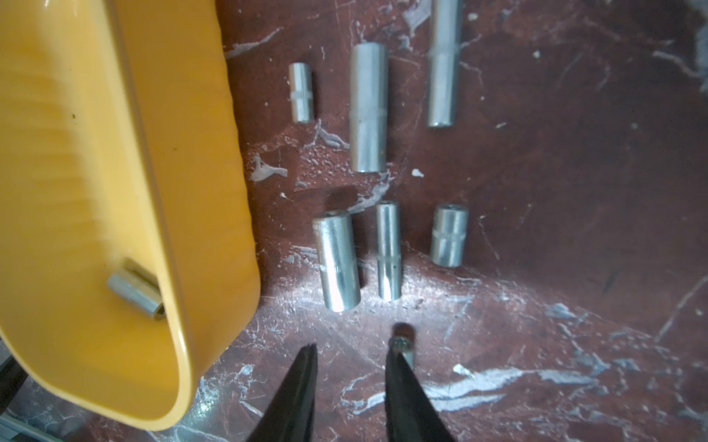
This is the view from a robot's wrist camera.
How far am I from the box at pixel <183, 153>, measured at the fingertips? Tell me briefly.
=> My estimate: 10.0 centimeters.
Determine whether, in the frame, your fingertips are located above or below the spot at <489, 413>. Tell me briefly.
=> The fingertips appear above the spot at <489, 413> in the frame.
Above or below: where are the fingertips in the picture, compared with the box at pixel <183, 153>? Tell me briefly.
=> In the picture, the fingertips are below the box at pixel <183, 153>.
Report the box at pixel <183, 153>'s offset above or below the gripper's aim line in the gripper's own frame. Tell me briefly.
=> You'd move 6.5 centimeters up.
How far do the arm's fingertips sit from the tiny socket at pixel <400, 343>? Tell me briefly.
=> 5.2 centimeters from the fingertips.
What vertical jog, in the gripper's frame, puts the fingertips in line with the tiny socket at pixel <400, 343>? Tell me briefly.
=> It's 3.1 centimeters down in the gripper's frame.
